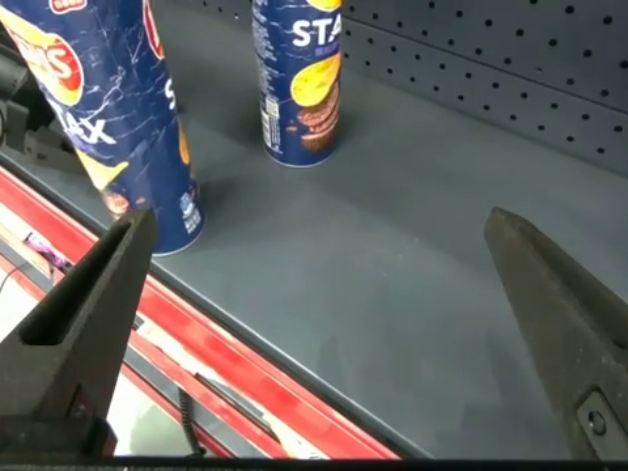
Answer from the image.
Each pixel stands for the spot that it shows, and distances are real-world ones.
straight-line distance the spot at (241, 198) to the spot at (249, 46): 23 centimetres.
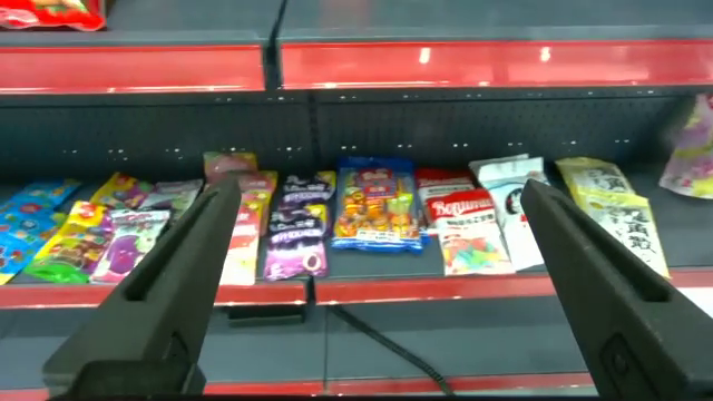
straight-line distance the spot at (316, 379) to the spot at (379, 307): 24 centimetres.
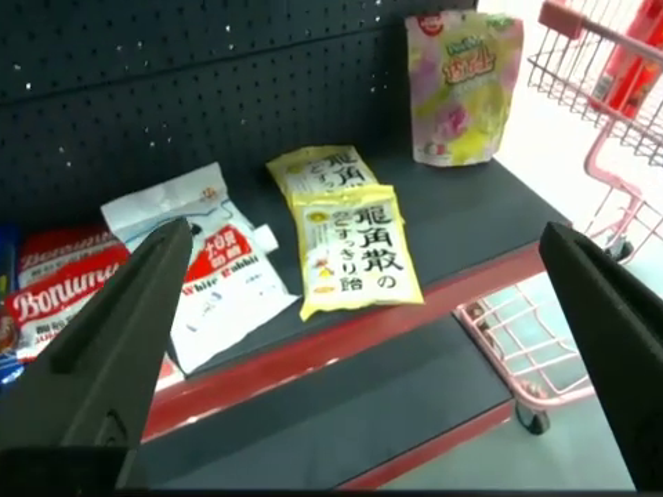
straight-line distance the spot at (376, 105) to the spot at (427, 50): 12 centimetres.
